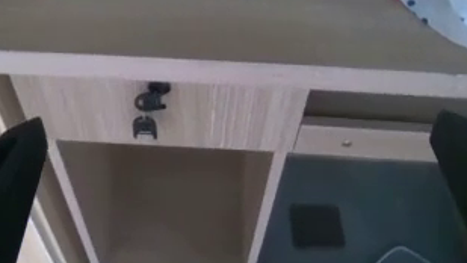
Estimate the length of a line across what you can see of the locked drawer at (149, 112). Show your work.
Actual size: about 29.6 cm
Endpoints: (22, 106), (299, 120)
Apparent size = sqrt((299 - 22)^2 + (120 - 106)^2) = 277 px
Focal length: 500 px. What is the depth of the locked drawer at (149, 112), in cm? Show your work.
Depth = focal length * actual size / apparent size = 500 * 29.6 / 277 = 53.4 cm
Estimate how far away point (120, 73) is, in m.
0.461
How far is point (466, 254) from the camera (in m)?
1.114
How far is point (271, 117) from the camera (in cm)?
52.8
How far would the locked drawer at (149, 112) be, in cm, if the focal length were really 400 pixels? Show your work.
Depth = focal length * actual size / apparent size = 400 * 29.6 / 277 = 42.7 cm
